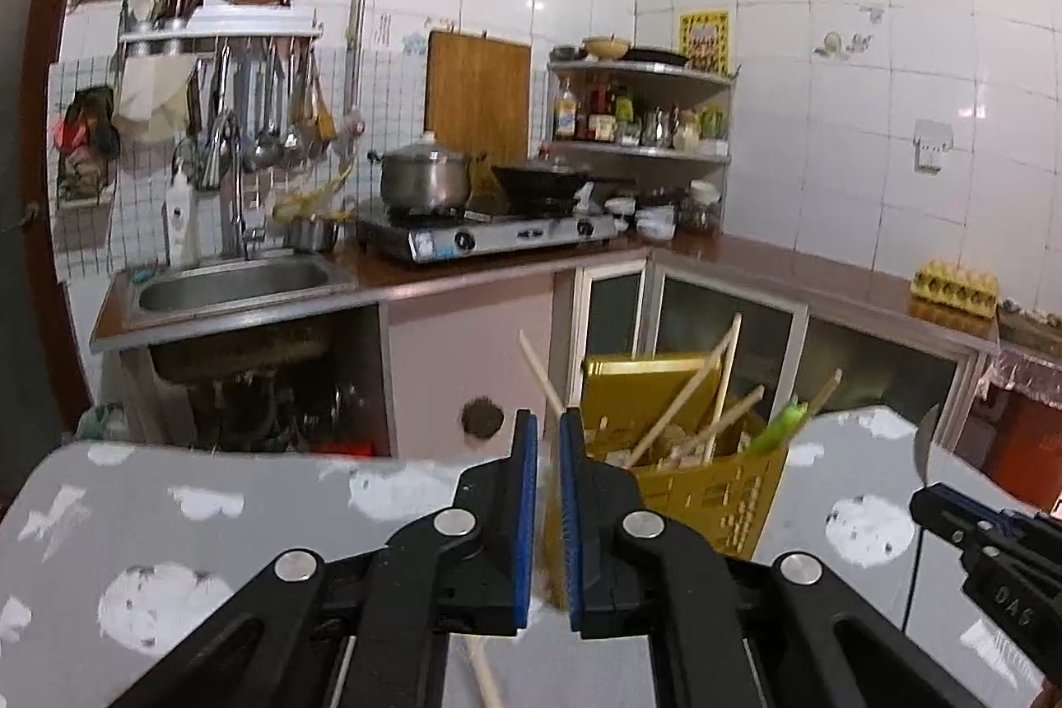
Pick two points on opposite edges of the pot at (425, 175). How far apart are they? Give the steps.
Actual span ≈ 25.3 cm
Edge pixels: (380, 191), (472, 160)
Span in the image = √((472 − 380)² + (191 − 160)²) = 97 px
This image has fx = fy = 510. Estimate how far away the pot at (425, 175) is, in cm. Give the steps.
Distance from the camera = focal length × actual span / span in the image = 510 × 25.3 / 97 = 133.0 cm
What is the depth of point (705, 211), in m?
1.936
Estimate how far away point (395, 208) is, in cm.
127.8
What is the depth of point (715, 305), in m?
1.483
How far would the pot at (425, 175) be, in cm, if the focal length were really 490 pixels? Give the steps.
Distance from the camera = focal length × actual span / span in the image = 490 × 25.3 / 97 = 127.8 cm
